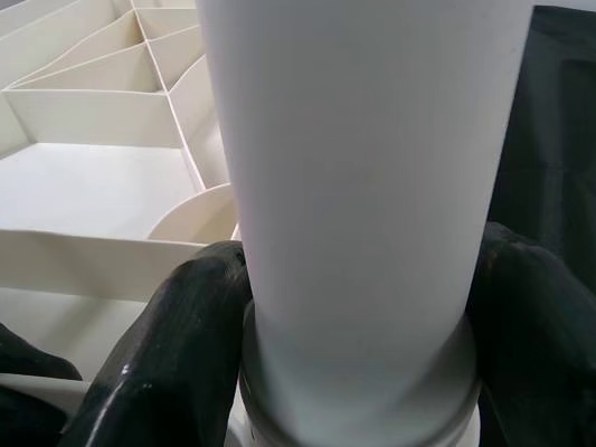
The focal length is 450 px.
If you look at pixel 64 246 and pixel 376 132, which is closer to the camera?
pixel 376 132

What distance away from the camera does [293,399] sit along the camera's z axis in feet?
0.235

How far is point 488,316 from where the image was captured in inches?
2.86

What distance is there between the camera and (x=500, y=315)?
6.9 centimetres

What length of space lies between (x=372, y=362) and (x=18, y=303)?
171 mm

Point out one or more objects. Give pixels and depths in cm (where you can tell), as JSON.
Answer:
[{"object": "thick white table leg", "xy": [362, 171], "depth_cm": 5.1}, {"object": "white tabletop", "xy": [78, 159]}, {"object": "black cloth", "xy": [593, 126]}]

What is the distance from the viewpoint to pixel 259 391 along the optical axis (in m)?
0.077

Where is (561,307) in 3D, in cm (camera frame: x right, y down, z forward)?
(3.6, 1.1, 6.0)

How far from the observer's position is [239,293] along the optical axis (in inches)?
3.04

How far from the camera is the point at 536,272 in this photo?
0.065 m

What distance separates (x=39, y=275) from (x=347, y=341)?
0.159 meters

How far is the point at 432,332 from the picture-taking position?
0.212 feet

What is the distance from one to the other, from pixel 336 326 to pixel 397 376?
14mm

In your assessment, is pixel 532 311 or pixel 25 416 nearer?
pixel 532 311

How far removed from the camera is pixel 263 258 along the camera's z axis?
61 mm

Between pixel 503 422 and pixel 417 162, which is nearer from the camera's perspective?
pixel 417 162

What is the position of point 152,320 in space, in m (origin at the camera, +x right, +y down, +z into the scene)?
(-0.021, 0.014, 0.065)
